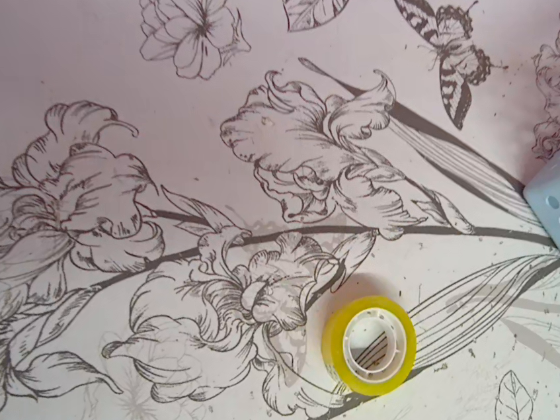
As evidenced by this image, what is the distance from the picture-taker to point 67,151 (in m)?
0.24

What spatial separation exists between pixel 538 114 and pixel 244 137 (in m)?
0.21

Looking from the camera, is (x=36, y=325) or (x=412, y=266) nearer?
(x=36, y=325)

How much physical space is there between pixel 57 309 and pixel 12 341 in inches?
0.78

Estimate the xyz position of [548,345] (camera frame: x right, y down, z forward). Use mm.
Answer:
(173, 82, 252)

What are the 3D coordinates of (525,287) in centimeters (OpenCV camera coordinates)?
(15.9, 4.6, 26.0)

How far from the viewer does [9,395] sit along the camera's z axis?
8.23 inches

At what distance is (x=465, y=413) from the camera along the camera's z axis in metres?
0.23

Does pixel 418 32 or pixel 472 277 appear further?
pixel 418 32

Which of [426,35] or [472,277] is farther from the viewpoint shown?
[426,35]

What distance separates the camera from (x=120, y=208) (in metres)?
0.23

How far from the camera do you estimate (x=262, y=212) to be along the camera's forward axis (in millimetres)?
245

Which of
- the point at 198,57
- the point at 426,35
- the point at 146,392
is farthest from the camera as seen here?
the point at 426,35

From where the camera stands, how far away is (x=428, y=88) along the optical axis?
282 mm

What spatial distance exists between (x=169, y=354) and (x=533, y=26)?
1.049ft

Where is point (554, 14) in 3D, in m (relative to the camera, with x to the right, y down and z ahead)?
(0.210, -0.141, 0.318)

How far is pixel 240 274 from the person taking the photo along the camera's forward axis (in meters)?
0.23

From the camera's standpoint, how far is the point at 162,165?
242 mm

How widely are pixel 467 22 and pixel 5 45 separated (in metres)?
0.26

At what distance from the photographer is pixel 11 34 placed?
0.25 meters

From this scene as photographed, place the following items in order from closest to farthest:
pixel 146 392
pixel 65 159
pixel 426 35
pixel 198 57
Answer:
1. pixel 146 392
2. pixel 65 159
3. pixel 198 57
4. pixel 426 35

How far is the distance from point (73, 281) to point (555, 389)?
0.28 metres

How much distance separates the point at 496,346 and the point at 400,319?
77mm
